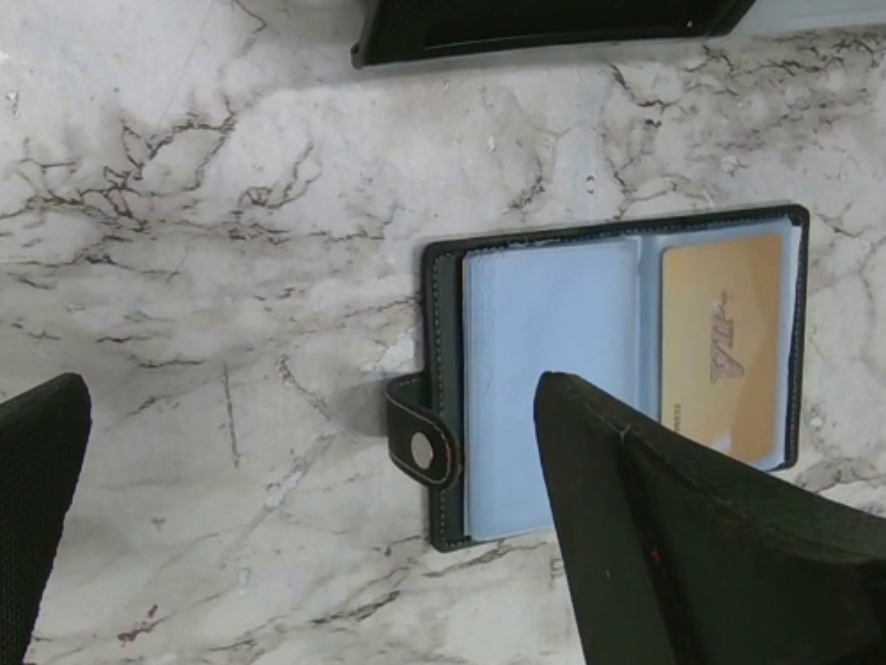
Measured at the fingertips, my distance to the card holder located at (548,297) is 12.1 cm.
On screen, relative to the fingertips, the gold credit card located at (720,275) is higher.
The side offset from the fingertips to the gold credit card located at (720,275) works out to 13.8 cm right.
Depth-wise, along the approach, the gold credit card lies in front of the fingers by 9.4 cm.
